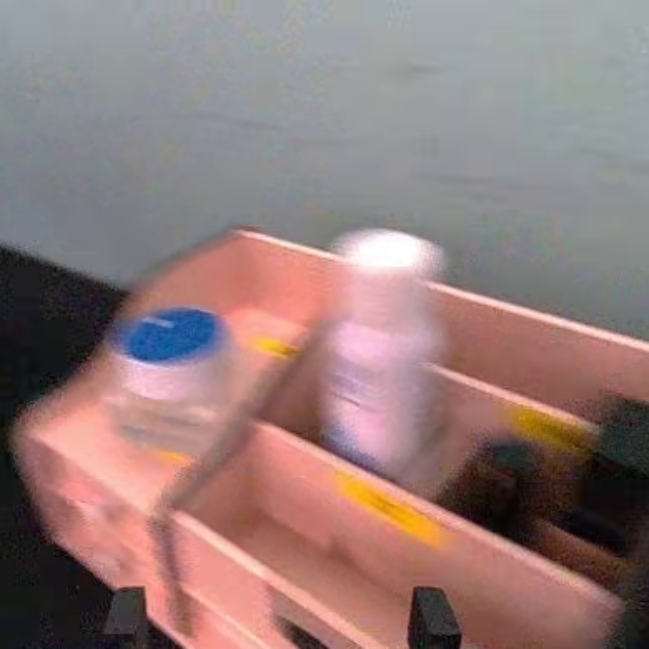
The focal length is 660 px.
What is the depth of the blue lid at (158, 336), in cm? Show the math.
True size ≈ 5.0 cm
Edges: (118, 343), (224, 327)
Size in pixels = √((224 − 118)² + (343 − 327)²) = 107 px
Distance from the camera = focal length × true size ÷ size in pixels = 660 × 5.0 ÷ 107 = 30.8 cm
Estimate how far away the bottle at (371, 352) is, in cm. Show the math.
True size ≈ 4.3 cm
Edges: (329, 348), (437, 360)
Size in pixels = √((437 − 329)² + (360 − 348)²) = 109 px
Distance from the camera = focal length × true size ÷ size in pixels = 660 × 4.3 ÷ 109 = 26.0 cm
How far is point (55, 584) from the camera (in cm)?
37.2
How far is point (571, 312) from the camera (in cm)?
38.7
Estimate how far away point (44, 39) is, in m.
0.563
